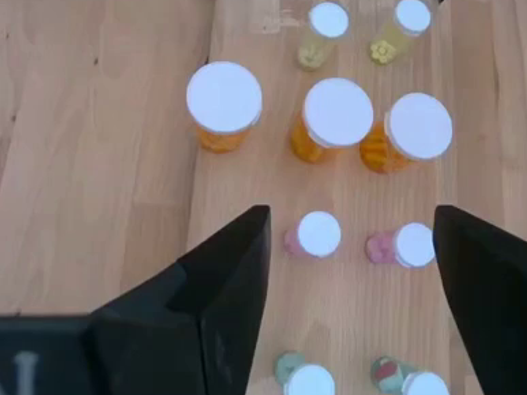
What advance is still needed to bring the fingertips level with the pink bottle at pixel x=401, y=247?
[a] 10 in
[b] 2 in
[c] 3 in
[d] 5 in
d
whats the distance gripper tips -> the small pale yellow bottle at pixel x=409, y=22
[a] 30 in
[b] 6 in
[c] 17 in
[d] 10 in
d
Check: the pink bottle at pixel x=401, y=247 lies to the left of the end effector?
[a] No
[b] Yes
a
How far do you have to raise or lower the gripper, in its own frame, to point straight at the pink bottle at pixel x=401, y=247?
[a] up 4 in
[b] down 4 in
b
